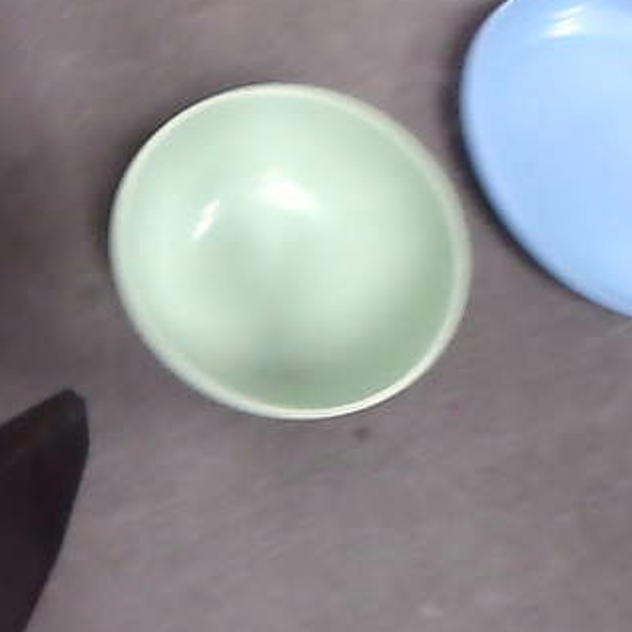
From the viewpoint of this photo, the green bowl is 39.3 centimetres away.
